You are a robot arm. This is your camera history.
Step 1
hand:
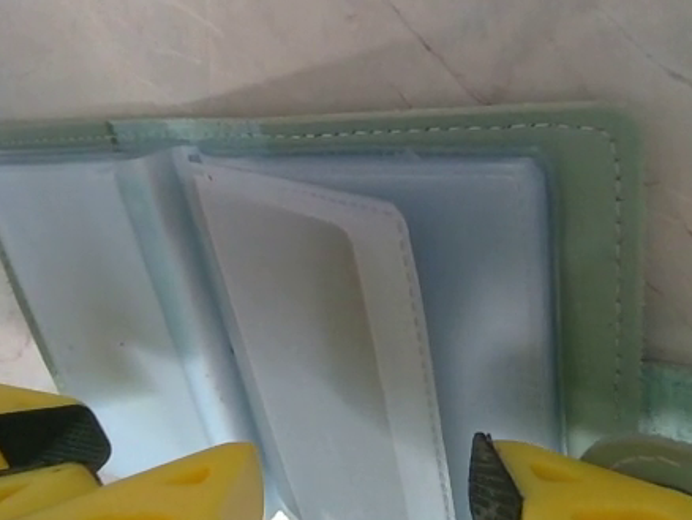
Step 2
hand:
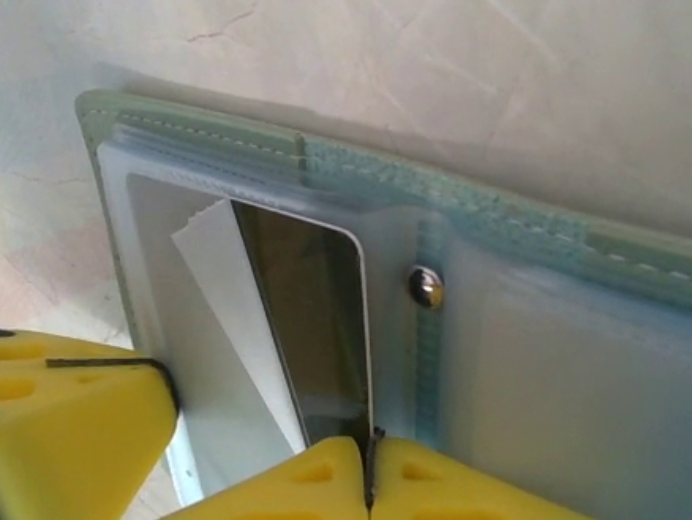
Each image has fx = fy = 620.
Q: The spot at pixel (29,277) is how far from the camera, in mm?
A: 195
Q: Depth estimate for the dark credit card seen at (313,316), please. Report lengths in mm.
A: 87
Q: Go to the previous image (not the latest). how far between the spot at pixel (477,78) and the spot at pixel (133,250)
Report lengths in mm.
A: 78
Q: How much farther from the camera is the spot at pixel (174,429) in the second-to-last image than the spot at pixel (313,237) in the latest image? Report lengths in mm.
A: 71
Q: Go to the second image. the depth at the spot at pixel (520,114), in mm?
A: 69
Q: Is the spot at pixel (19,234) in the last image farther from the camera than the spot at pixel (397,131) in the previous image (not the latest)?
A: Yes.
